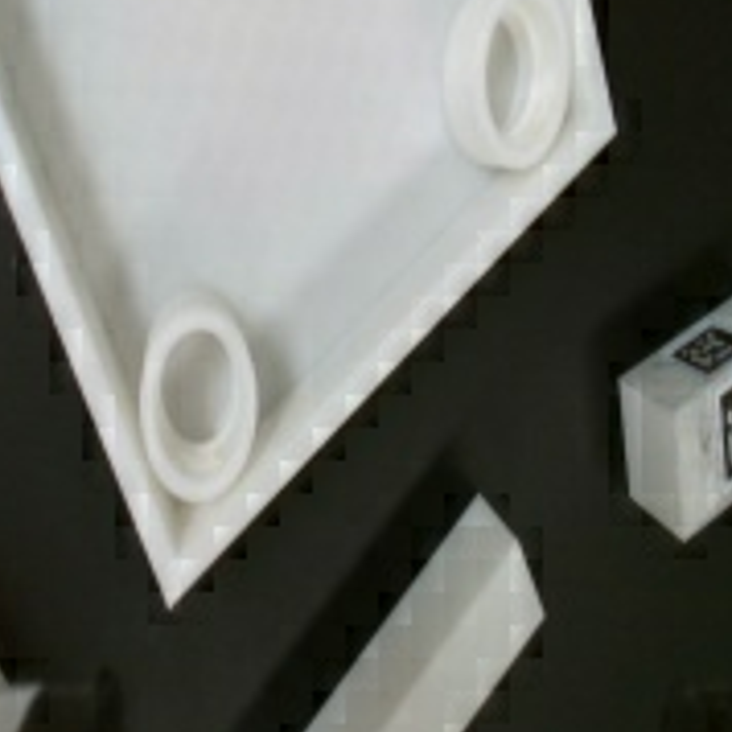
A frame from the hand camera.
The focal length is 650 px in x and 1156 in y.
Prompt: Between the point at (x=137, y=51) and the point at (x=618, y=528), which is nearer the lens?
Response: the point at (x=137, y=51)

Prompt: what depth is the white bar at (x=400, y=697) at
(Unit: centimeters)
Response: 21.9 cm

Prompt: What's the camera depth reading for the point at (x=207, y=454) (centimeters)?
Response: 19.8 cm

Prompt: Estimate the distance between the camera and the point at (x=717, y=162). (Unit: centimeters)
Response: 26.4 cm

Prompt: Give me the range from the camera to the point at (x=392, y=462). (Unit: centimeters)
Response: 23.7 cm

Prompt: Camera distance of the point at (x=207, y=183) (centimeters)?
Response: 20.3 cm

Prompt: Depth estimate for the point at (x=289, y=569), please. (Unit: centimeters)
Response: 23.0 cm

Prompt: What is the true 3D distance from the point at (x=618, y=528) to the point at (x=717, y=162) (centimeters)?
Response: 9.1 cm

